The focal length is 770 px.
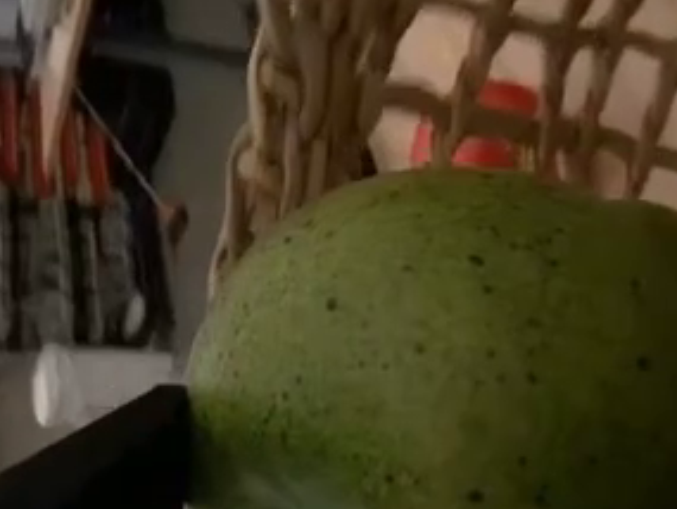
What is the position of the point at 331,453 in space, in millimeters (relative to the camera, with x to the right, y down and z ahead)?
(-1, 21, 81)

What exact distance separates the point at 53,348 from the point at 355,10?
4288 mm

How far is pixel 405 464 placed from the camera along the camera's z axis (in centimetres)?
7.8

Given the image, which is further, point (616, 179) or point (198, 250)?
point (198, 250)

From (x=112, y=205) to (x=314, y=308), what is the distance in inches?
184.13

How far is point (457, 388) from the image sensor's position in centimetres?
7.7

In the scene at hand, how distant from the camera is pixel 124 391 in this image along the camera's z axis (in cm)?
414.5

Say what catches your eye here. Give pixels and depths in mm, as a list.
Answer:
- green pear [452,417]: 77 mm

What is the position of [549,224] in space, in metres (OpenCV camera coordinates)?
(0.024, -0.003, 0.087)

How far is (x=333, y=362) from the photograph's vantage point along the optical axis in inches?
3.26

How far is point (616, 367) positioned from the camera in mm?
78

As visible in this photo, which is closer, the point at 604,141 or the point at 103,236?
the point at 604,141

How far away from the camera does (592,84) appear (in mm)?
204

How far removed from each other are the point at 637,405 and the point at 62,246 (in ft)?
15.221

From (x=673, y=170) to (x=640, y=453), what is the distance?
0.160 metres

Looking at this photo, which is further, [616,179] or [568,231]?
[616,179]

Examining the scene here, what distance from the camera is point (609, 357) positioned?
0.257ft

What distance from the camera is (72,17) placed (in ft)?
7.885
